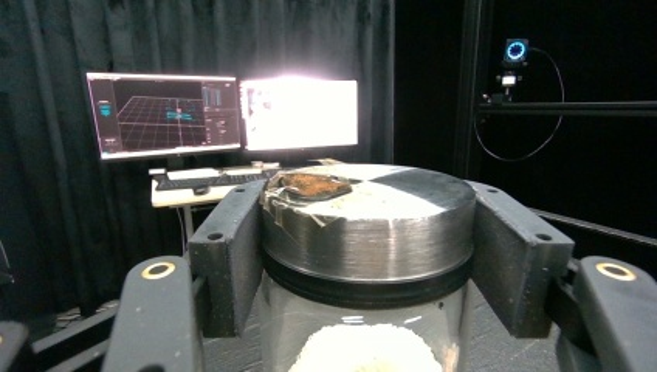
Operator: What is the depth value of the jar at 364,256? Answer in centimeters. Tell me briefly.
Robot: Looks like 7.2 cm.
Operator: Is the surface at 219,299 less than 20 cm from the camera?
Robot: Yes
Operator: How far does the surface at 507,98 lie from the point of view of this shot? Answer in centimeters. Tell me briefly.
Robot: Close to 121.9 cm.
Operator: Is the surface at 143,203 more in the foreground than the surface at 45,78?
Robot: No
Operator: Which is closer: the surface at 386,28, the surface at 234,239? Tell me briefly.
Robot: Going with the surface at 234,239.
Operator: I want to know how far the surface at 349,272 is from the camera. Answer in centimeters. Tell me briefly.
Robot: About 7.2 cm.
